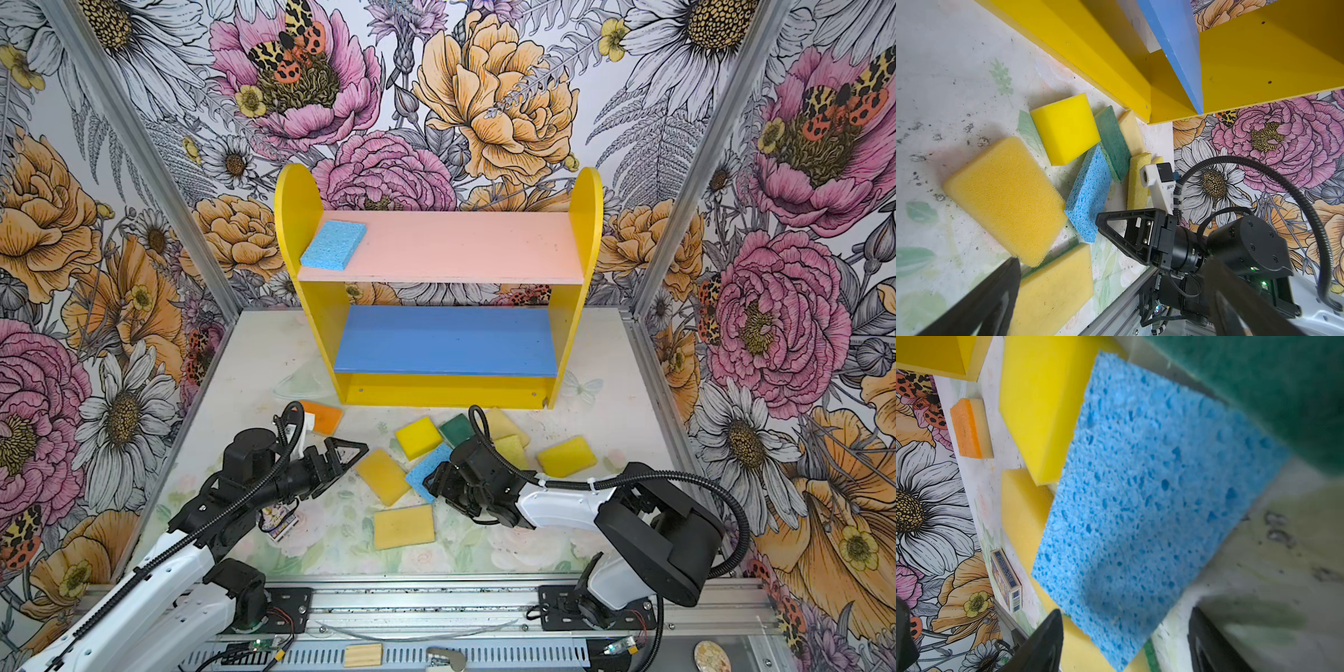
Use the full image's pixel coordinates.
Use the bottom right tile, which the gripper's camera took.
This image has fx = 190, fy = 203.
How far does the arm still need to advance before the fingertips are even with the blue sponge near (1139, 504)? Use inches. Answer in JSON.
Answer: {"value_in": 0.3}
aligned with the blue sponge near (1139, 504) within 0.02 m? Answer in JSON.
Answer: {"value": false}
